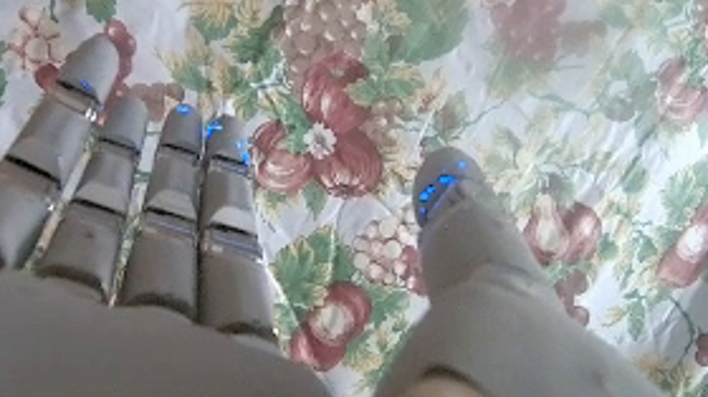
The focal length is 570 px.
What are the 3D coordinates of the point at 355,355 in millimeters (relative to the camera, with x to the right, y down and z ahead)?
(-4, 143, 580)

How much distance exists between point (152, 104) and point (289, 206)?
0.501 feet

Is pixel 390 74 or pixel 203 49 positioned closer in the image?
pixel 203 49

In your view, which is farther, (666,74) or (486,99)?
(666,74)

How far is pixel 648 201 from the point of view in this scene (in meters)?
0.66

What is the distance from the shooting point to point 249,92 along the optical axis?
1.630 feet

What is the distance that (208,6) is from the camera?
47.1cm

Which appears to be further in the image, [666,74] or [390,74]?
[666,74]

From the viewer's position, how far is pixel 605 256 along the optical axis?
65.6 cm

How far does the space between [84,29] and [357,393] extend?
16.25 inches

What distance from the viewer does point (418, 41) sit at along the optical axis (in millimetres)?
544

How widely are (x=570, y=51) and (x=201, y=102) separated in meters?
0.36

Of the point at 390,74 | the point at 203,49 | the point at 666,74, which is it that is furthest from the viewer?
the point at 666,74

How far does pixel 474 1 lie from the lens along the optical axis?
21.83 inches

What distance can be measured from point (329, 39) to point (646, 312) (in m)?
0.46

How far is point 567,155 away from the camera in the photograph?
0.62 m

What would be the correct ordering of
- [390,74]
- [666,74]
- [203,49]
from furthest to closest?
[666,74] → [390,74] → [203,49]

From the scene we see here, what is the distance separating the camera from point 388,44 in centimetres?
53.4

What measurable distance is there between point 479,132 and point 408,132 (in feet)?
0.24

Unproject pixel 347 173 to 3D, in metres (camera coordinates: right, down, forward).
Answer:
(-0.010, -0.023, 0.543)

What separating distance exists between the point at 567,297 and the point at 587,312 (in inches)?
1.20

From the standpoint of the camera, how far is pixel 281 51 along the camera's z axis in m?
0.50

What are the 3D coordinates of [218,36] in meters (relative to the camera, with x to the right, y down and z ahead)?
(-0.121, -0.132, 0.479)
